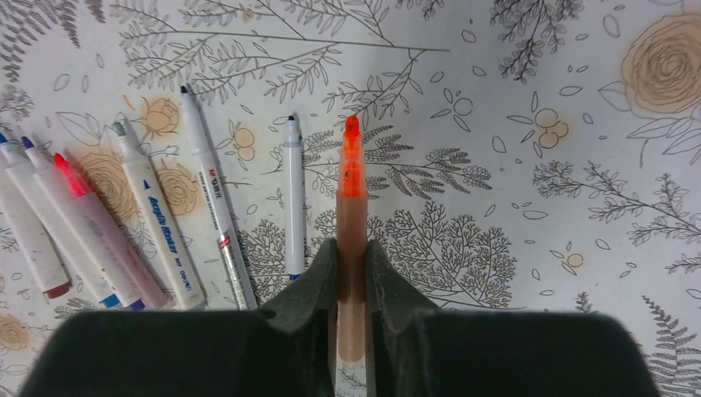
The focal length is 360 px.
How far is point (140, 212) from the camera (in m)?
0.20
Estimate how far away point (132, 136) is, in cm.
18.7
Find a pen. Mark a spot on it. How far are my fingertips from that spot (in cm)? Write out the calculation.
Where the fingertips would meet: at (352, 246), depth ≈ 14.9 cm
Pen: at (351, 198), depth ≈ 12.5 cm
Ahead = object depth - fingertip depth = 12.5 - 14.9 = -2.4 cm
Right of the fingertips ≈ 0.0 cm
Down from the fingertips ≈ -2.0 cm
Straight-line distance = sqrt(ahead^2 + right^2 + down^2) = sqrt((-2.4)^2 + 0.0^2 + (-2.0)^2) = 3.1 cm
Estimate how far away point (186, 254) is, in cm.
20.5
